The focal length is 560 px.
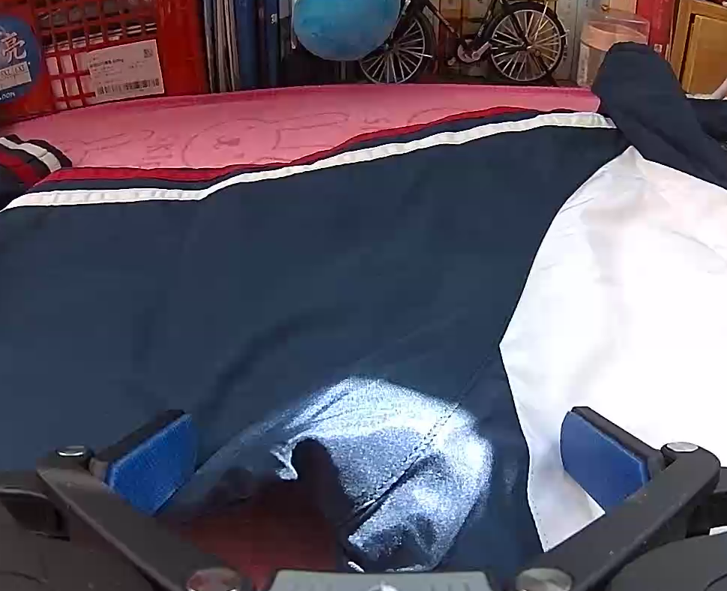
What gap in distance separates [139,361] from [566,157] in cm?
21.5

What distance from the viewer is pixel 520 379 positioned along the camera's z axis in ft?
0.501

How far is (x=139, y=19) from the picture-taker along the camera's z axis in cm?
34.2

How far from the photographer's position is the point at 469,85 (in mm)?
407

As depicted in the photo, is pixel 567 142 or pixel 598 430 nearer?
pixel 598 430

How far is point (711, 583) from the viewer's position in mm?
51

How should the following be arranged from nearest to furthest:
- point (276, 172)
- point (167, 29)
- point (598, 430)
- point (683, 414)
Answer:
point (598, 430), point (683, 414), point (276, 172), point (167, 29)

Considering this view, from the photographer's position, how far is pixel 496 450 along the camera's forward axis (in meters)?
0.132

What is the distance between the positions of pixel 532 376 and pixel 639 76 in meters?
0.239

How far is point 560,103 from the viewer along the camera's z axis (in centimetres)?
36.6

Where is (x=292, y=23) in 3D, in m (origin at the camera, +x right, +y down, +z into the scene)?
(-0.052, -0.193, 0.364)

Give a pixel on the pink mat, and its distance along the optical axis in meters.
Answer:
(249, 128), 0.332 meters

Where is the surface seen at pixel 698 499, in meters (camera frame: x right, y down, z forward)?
(0.055, 0.034, 0.076)

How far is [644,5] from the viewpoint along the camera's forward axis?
0.362 meters

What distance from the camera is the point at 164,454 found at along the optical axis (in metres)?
0.115

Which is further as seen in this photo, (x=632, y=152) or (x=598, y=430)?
(x=632, y=152)

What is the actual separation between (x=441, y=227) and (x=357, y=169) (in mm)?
58

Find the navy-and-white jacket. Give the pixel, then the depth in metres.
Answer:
(309, 263), 0.205 metres

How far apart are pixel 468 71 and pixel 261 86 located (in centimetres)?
15.8
